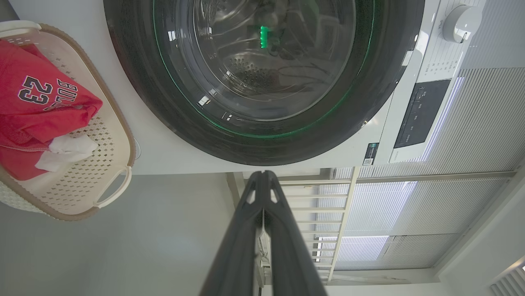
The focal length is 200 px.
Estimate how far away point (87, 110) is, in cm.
31.7
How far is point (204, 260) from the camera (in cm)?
117.1
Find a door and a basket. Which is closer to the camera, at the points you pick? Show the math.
Door: pixel (164, 103), depth ≈ 38.4 cm
Basket: pixel (119, 119), depth ≈ 45.0 cm
Depths: 38.4 < 45.0
Closer to the camera: door
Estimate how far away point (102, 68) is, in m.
0.40
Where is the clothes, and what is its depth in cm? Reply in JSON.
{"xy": [36, 103], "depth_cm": 27.3}
